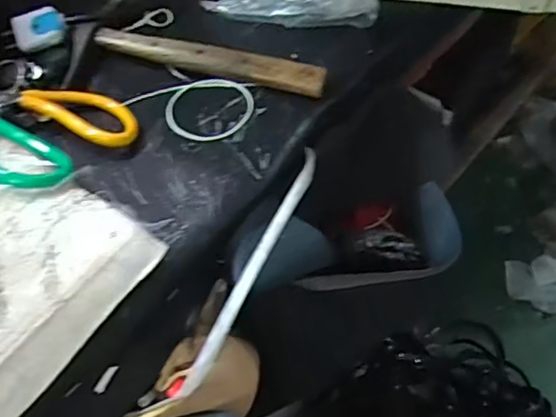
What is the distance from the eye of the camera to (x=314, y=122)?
48.3cm

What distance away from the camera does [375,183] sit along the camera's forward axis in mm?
581

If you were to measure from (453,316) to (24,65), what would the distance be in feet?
2.860

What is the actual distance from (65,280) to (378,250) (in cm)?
27.1

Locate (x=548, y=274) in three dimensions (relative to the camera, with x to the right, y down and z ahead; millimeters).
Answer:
(536, 131, 1164)

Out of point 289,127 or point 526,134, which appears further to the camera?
point 526,134

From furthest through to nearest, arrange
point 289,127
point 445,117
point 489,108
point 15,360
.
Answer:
point 489,108 → point 445,117 → point 289,127 → point 15,360

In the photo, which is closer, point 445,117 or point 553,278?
point 445,117

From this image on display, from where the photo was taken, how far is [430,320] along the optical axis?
107.3cm

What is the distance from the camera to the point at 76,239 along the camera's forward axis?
370 mm

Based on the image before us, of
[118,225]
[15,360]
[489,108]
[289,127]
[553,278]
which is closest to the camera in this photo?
[15,360]

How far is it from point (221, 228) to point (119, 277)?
8.4 centimetres

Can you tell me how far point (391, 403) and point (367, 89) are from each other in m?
0.514

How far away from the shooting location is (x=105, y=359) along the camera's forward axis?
0.370 metres

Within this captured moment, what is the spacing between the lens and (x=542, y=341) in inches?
43.42

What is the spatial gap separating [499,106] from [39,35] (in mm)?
1130

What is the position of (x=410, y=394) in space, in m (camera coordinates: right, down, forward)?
(0.192, 0.270, 0.840)

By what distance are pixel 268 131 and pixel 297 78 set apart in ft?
0.176

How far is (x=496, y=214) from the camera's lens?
1265mm

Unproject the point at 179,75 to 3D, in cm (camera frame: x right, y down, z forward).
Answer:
(-8.9, -12.0, 51.3)

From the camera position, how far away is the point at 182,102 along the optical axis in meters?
0.483

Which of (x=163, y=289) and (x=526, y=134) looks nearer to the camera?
(x=163, y=289)

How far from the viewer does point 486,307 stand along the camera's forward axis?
43.64 inches
